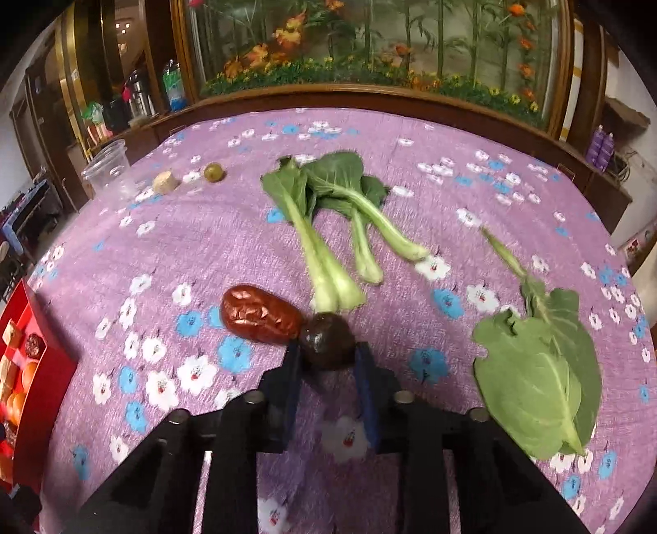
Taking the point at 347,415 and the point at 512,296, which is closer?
the point at 347,415

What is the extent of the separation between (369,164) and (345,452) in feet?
0.900

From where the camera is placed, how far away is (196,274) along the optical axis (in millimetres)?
170

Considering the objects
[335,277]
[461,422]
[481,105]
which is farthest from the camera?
[481,105]

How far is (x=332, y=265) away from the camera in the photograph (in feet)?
0.489

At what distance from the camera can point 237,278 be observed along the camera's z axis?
16.5 cm

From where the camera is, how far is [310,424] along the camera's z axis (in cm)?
10.7

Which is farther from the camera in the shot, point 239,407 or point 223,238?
point 223,238

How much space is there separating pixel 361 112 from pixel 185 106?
1.175 meters

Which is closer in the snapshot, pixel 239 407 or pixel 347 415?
pixel 239 407

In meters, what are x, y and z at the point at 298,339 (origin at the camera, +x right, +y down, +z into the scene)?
(-0.013, 0.027, 0.120)

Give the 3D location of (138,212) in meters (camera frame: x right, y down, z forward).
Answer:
(-0.231, -0.089, 0.241)

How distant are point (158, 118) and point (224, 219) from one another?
1401 millimetres

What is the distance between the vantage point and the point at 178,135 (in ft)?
1.386

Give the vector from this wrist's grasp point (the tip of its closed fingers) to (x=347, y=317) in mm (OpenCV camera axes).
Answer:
(12, -17, 13)

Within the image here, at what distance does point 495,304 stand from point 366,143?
0.892 feet

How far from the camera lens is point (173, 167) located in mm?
314

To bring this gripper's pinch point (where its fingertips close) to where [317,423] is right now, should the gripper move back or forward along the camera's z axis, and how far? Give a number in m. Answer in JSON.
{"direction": "back", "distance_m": 0.023}

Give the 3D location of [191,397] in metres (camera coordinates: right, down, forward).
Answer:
(-0.074, 0.062, 0.115)

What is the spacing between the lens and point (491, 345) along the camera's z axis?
0.123m

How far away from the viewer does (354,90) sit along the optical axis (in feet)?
2.615

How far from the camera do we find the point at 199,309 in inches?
5.94

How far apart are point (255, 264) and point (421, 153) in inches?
10.44

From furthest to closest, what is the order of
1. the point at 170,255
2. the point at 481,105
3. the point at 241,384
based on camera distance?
the point at 481,105, the point at 170,255, the point at 241,384

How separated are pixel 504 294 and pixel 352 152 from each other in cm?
17.9

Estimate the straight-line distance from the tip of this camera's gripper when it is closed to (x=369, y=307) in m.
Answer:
0.037

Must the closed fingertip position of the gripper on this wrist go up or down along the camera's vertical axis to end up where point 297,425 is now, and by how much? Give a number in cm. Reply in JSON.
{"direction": "down", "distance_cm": 3.1}
